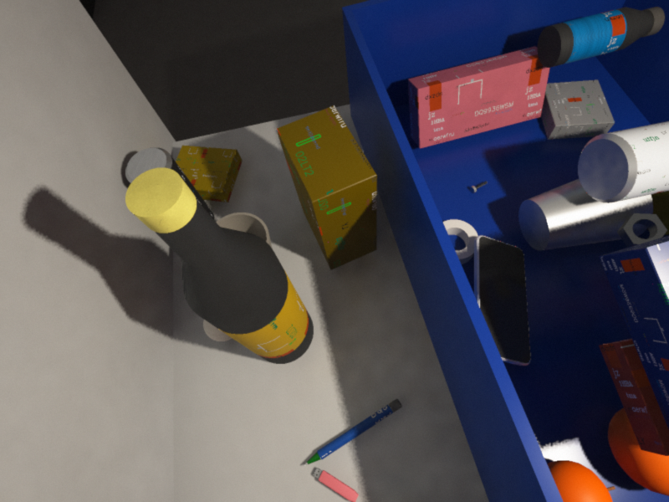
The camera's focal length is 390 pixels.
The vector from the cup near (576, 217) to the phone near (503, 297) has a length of 4.5 inches.
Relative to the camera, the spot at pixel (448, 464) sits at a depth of 15.5 inches.
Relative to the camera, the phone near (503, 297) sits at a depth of 17.1 inches.
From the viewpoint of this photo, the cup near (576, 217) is 16.3 inches away.
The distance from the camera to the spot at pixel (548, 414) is 15.8 inches.
